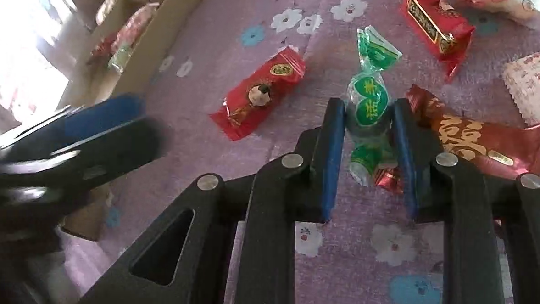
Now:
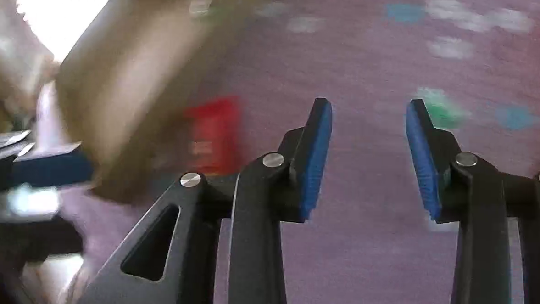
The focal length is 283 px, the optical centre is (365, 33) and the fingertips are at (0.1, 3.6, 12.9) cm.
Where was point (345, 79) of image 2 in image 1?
[207, 107]
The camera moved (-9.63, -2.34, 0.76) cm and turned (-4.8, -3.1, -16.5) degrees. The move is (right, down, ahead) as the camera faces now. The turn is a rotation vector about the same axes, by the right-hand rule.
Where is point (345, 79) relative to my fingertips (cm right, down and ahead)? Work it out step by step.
Match in image 1: (207, 107)
Lens distortion: too large to triangulate
Depth ~ 17.1 cm
Right of the camera = (x - centre x) * depth / focal length = (345 - 365) * 17.1 / 283 = -1.2 cm
Down from the camera = (y - centre y) * depth / focal length = (79 - 33) * 17.1 / 283 = 2.8 cm
Offset = (right, down, depth) - fingertips = (-1.2, 2.8, 17.1) - (0.1, 3.6, 12.9) = (-1.3, -0.8, 4.2) cm
Between the fingers? no
